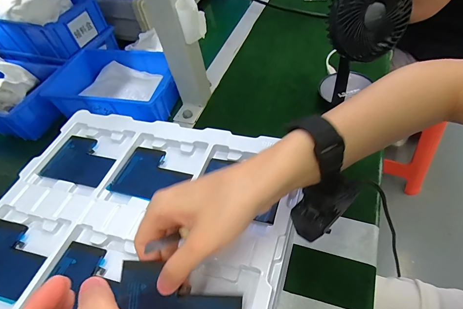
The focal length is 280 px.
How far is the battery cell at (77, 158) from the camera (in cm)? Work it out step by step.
Opposite edges: (39, 174), (115, 160)
Physical size ~ 9.6 cm
Size in pixels = sqrt((115 - 39)**2 + (174 - 160)**2) = 77 px
Depth = focal length * physical size / size in pixels = 280 * 9.6 / 77 = 34.9 cm
